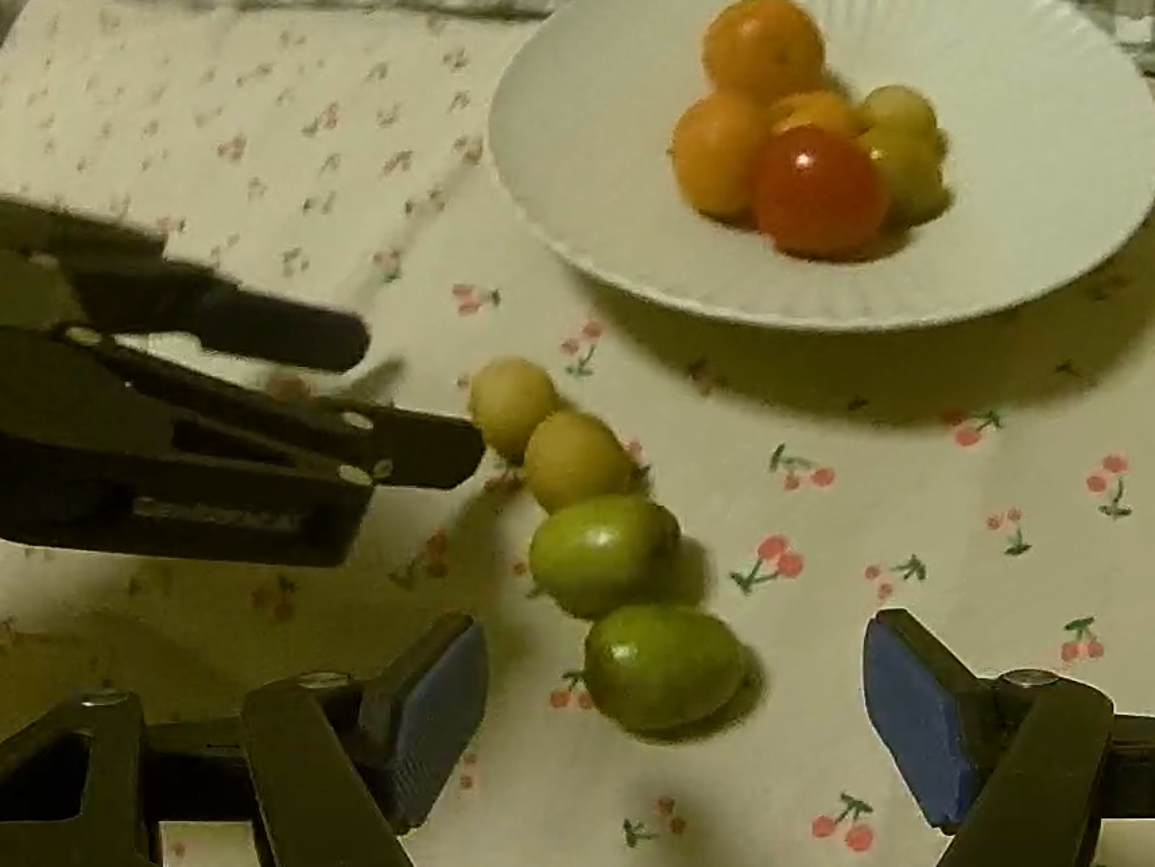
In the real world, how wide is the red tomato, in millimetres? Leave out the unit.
38
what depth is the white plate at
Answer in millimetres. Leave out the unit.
293
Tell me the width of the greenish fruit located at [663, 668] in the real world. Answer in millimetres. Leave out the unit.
35
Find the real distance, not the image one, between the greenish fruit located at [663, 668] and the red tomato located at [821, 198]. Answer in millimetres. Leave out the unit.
138
